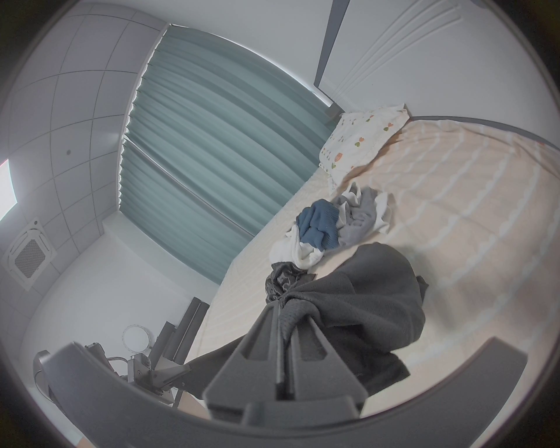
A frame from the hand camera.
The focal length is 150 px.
The z-distance from the camera to the surface at (229, 92) is 1.16 metres.
The z-distance from the camera to the surface at (171, 243) is 2.44 metres.
The z-distance from the camera to the surface at (164, 173) is 1.70 metres.
The z-distance from the camera to the surface at (332, 111) is 1.07 metres.
The z-distance from the camera to the surface at (263, 207) is 1.82 metres.
The z-distance from the camera to the surface at (196, 194) is 1.82 metres.
The surface at (273, 191) is at a depth of 1.70 metres.
The segment joining the surface at (273, 191) and the surface at (263, 207) has a length of 0.25 metres.
